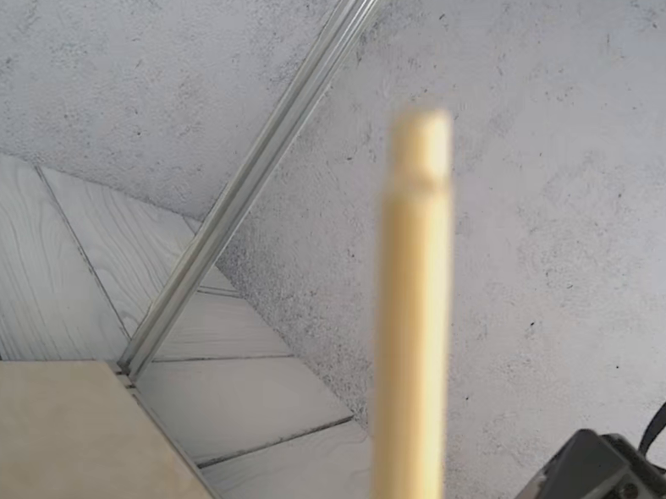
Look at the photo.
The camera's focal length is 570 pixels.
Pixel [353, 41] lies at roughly 85.3 cm from the camera.
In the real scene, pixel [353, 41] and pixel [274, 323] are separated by 38.5 cm, point to point.
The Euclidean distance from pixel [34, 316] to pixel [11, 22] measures 34.6 cm.
